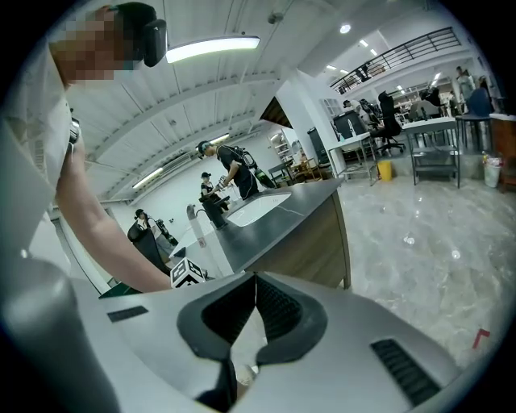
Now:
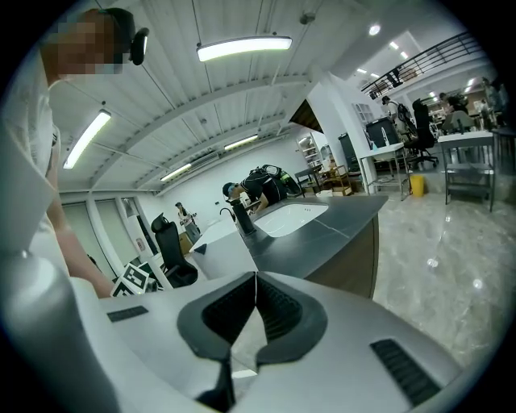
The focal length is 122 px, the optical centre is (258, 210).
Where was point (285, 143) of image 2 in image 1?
[257, 141]
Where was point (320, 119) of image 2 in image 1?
[289, 115]
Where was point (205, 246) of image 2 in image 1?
[184, 249]
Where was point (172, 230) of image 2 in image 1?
[149, 237]
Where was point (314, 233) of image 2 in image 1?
[275, 217]
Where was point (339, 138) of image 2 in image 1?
[308, 132]
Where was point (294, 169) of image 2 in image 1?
[268, 166]
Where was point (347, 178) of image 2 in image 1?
[318, 170]
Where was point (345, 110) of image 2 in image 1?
[312, 106]
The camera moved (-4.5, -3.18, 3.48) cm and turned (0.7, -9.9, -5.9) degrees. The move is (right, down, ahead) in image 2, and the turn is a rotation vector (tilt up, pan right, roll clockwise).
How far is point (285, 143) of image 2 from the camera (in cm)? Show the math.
Same point in image 1: (257, 141)
Lens distortion: too large to triangulate
Depth by eye ~ 414.1 cm
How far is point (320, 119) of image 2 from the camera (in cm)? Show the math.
Same point in image 1: (289, 115)
Lens distortion: too large to triangulate
Depth by eye ~ 243.1 cm
